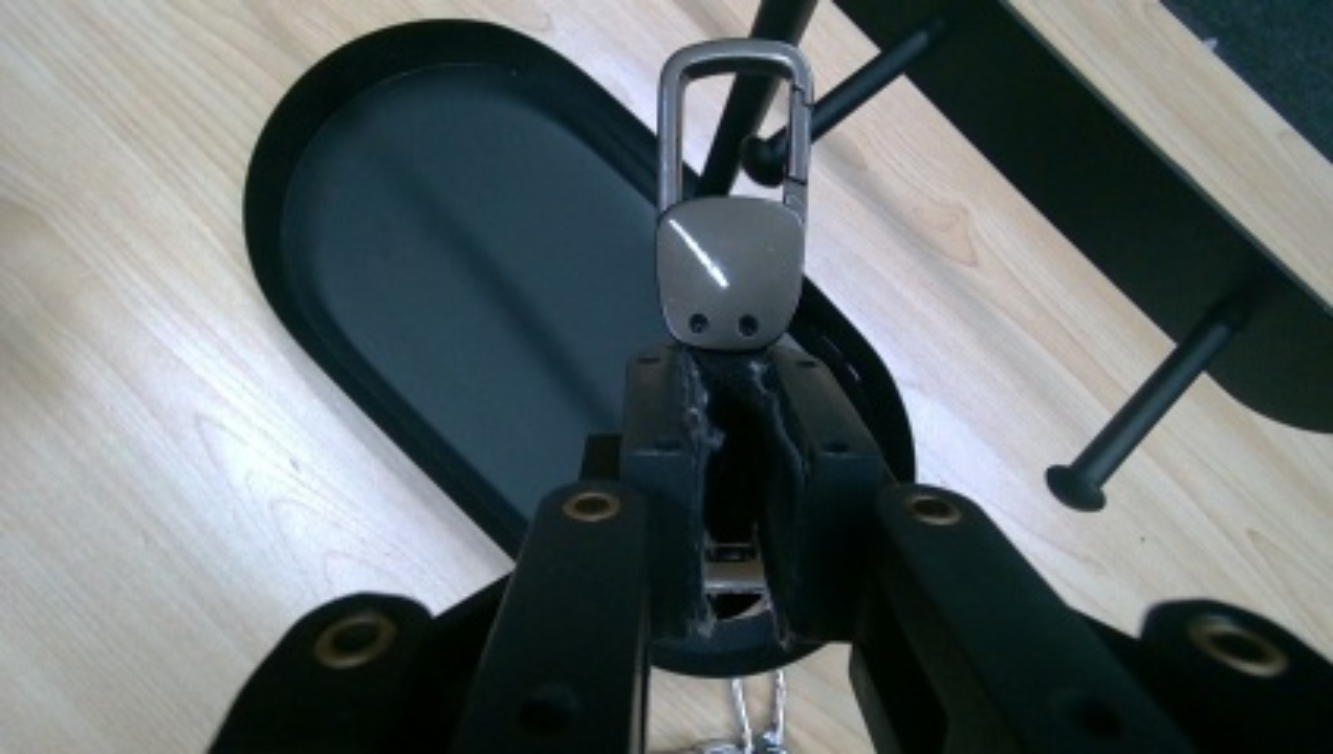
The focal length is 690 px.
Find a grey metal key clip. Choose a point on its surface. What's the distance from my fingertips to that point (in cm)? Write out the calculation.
Where the fingertips would meet: pixel (719, 416), depth ≈ 11.2 cm
Grey metal key clip: pixel (727, 237), depth ≈ 10.8 cm
Forward = object depth − fingertip depth = 10.8 − 11.2 = -0.4 cm
Right of the fingertips ≈ 0.1 cm
Down from the fingertips ≈ -2.9 cm
Distance = √(forward² + right² + down²) = √((-0.4)² + 0.1² + (-2.9)²) = 2.9 cm
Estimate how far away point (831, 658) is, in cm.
28.1
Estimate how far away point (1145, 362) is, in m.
0.312
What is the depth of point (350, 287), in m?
0.281
